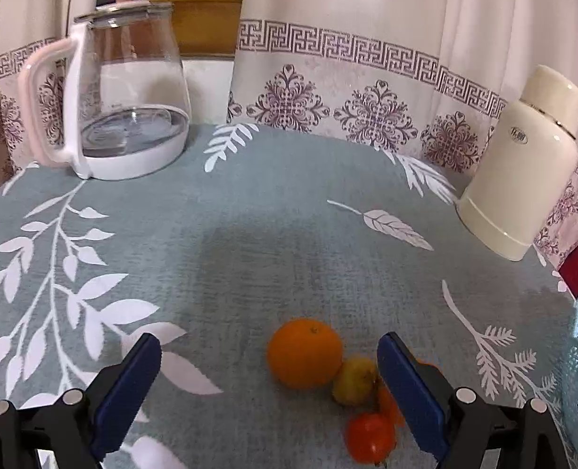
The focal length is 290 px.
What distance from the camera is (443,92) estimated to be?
0.452 metres

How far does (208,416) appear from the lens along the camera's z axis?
4.75 inches

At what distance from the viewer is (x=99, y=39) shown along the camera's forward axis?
0.184 m

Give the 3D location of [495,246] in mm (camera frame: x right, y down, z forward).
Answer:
(261, 8, 299)

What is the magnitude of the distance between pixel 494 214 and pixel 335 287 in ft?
0.815

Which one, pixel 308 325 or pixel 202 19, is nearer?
pixel 308 325

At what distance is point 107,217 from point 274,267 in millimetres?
150

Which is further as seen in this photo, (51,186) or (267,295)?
(51,186)

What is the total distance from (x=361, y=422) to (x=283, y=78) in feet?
1.478

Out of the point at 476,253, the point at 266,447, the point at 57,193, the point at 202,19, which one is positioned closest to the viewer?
the point at 266,447

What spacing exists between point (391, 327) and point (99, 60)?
0.344m

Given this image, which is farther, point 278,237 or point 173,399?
point 278,237

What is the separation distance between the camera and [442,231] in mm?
298

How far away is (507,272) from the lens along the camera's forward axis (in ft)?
0.881

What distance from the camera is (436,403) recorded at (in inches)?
2.55

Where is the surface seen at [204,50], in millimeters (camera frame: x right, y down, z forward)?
(-134, -315, 404)

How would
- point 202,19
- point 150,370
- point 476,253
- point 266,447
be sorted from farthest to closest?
1. point 202,19
2. point 476,253
3. point 266,447
4. point 150,370

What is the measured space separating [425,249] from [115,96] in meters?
0.344

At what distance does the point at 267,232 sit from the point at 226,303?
0.077 m

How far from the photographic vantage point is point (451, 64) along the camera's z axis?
1.339ft

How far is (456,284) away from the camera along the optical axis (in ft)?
0.751

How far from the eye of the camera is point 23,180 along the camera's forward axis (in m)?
0.231

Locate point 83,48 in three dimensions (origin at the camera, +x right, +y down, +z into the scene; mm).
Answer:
(-182, -179, 174)
